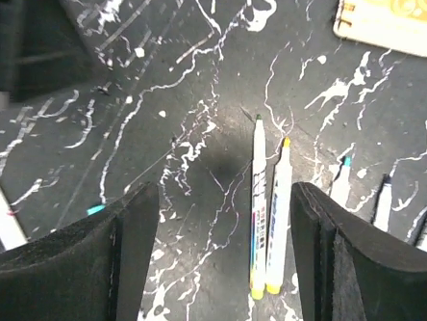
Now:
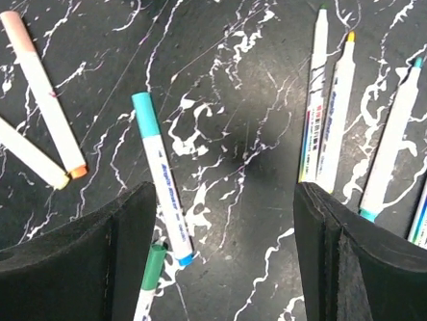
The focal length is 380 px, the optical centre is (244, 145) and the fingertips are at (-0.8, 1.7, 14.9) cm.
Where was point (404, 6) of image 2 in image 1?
[330, 111]
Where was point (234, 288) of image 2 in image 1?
out of view
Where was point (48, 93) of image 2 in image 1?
[4, 212]
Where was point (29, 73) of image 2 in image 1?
out of view
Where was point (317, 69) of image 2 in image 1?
[259, 174]
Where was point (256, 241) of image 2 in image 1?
out of view
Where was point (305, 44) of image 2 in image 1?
[246, 151]
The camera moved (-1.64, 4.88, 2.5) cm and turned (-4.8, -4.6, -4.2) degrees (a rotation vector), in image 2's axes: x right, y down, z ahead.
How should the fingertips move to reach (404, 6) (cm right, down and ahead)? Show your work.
Same point in image 1: (330, 111)
Lens distortion: small
Without the rotation = (330, 111) rotated by (4.8, 4.6, 4.2) degrees = (367, 85)
Parallax in y = 85 - 6 = 79 px
Pixels from centre = 85 - 145 = -60 px
Depth = (focal length · move down - pixels from centre · move ahead) / parallax = (380 · 4.88 - (-60) · 2.5) / 79 = (1854.4 - (-150)) / 79 = 2004.4 / 79 = 25.4 cm
Right of the camera = (x - centre x) · depth / focal length = (404 - 244) · 25.4 / 380 = 10.7 cm
Down from the camera = (y - centre y) · depth / focal length = (6 - 145) · 25.4 / 380 = -9.3 cm
Offset = (right, down, depth) - fingertips = (10.7, -9.3, 25.4) - (-0.8, 1.7, 14.9) = (11.5, -11.0, 10.5) cm
Between the fingers? no
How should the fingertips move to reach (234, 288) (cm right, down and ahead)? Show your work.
Same point in image 1: out of view, so can't triangulate
Estimated depth ≈ 27.0 cm
Right of the camera = (x - centre x) · depth / focal length = (234 - 244) · 27.0 / 380 = -0.7 cm
Down from the camera = (y - centre y) · depth / focal length = (288 - 145) · 27.0 / 380 = 10.2 cm
Offset = (right, down, depth) - fingertips = (-0.7, 10.2, 27.0) - (-0.8, 1.7, 14.9) = (0.1, 8.5, 12.1) cm
Between the fingers? no
